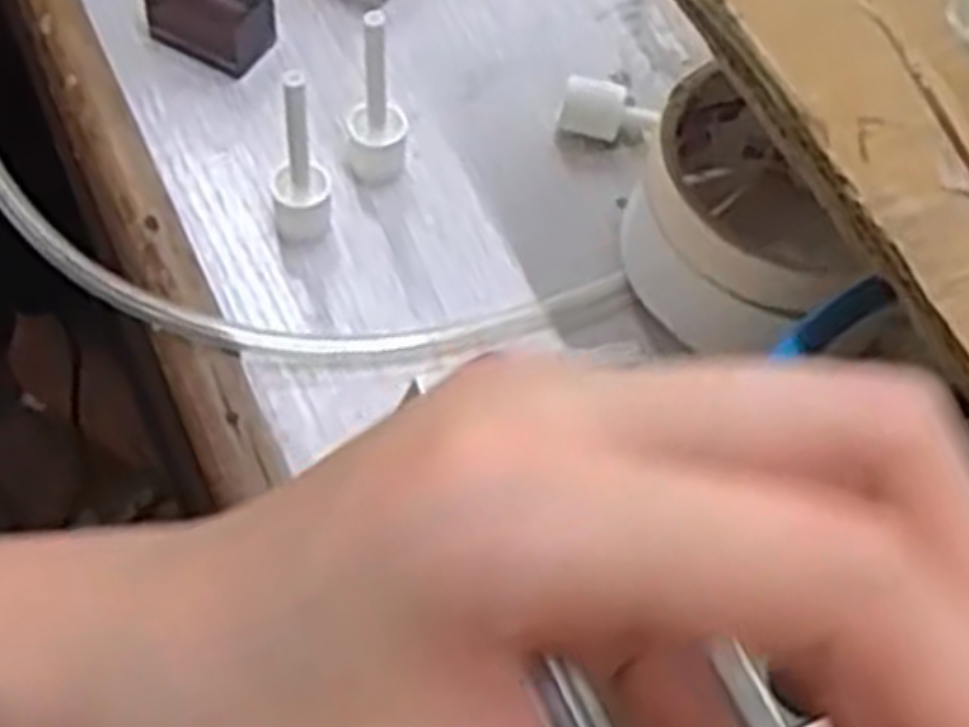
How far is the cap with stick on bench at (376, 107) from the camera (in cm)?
42.1
